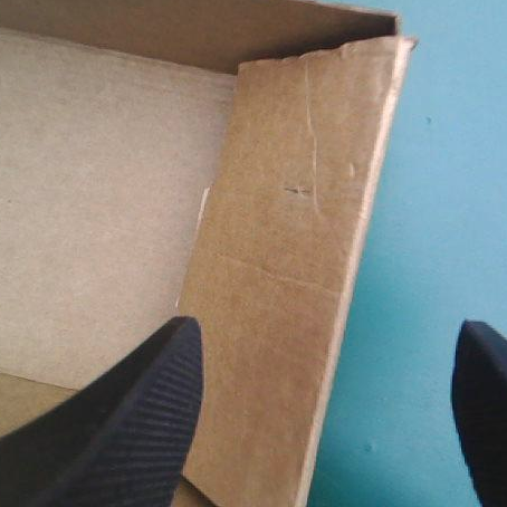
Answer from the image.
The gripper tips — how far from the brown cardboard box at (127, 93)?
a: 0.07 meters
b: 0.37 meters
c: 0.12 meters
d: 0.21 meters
d
